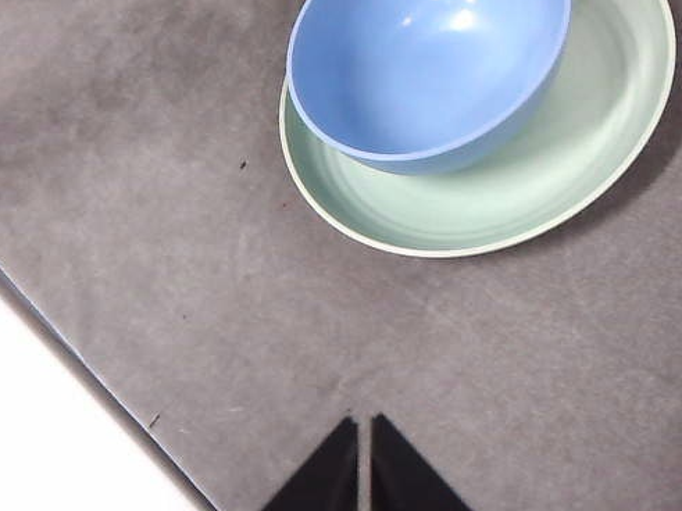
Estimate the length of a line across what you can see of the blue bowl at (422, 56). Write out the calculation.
True span: about 13.3 cm
Edge pixels: (288, 64), (556, 64)
Span in the image = 556 - 288 = 268 px
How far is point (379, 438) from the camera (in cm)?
11.2
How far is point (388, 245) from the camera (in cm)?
31.5
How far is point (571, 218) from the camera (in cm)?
30.2
